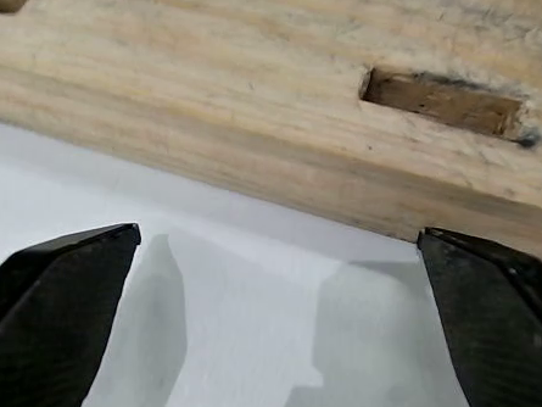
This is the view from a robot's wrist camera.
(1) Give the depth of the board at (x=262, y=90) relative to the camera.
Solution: Approximately 95 mm.
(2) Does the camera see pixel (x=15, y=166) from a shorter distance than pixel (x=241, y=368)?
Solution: no
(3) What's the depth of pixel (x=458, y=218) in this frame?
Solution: It's 80 mm away.
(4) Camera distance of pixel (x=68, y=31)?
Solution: Somewhere near 110 mm.
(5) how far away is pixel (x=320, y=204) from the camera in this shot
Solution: Its depth is about 107 mm.
